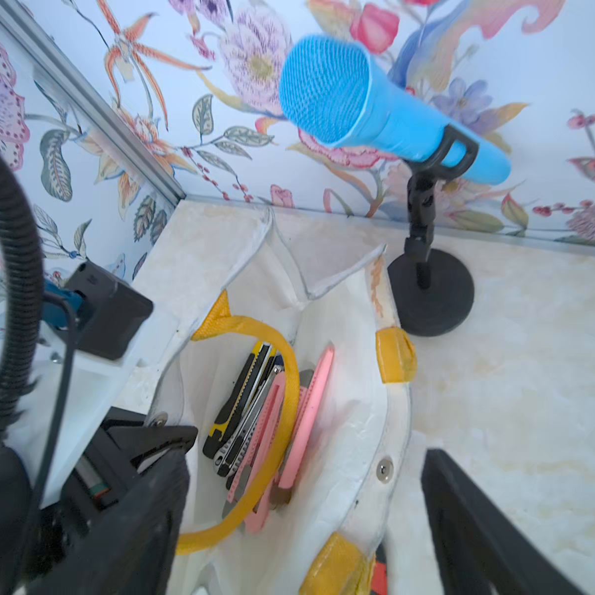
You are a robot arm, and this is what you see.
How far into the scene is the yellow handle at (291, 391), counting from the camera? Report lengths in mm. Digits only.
344
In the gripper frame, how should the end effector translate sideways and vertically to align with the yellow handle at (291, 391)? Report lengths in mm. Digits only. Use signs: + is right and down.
(-15, 157)
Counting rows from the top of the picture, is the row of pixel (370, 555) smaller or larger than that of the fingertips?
larger
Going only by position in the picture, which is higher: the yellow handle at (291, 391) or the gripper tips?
the yellow handle at (291, 391)
